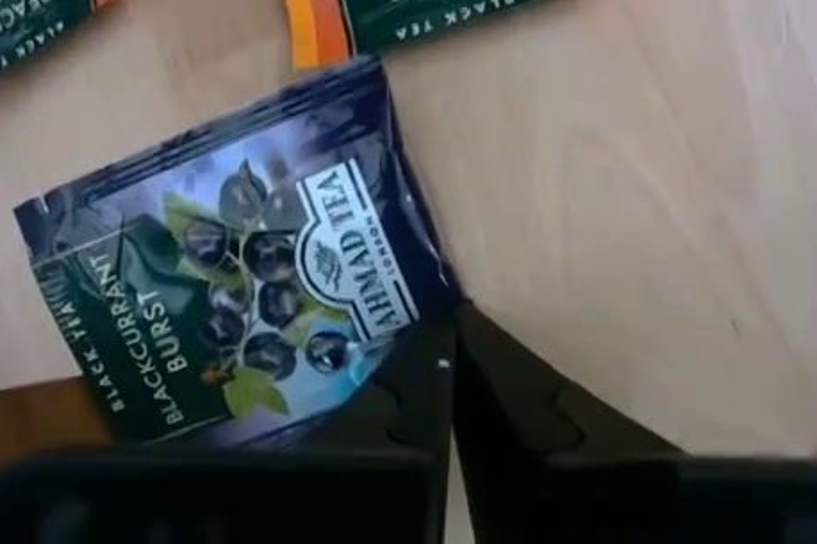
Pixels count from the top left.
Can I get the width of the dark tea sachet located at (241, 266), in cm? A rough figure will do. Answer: It measures about 7 cm.
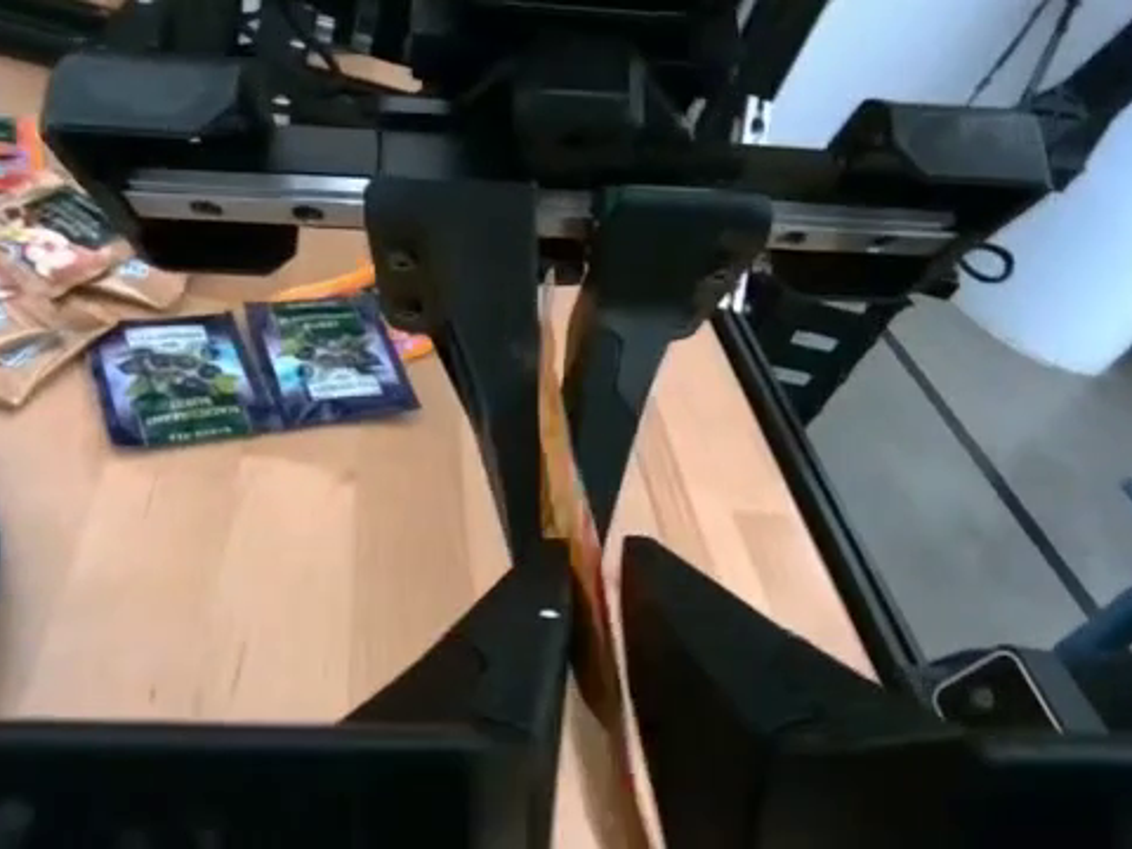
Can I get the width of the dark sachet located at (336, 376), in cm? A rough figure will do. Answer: It measures about 6 cm.
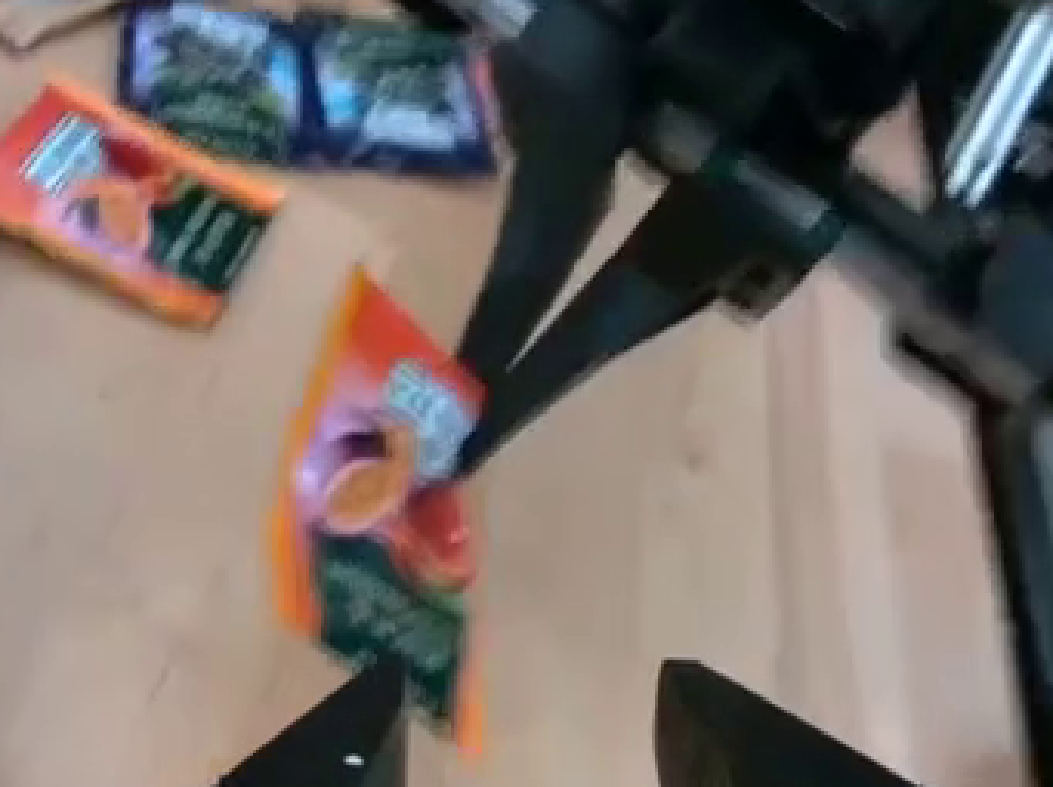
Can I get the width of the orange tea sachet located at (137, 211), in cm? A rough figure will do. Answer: It measures about 7 cm.
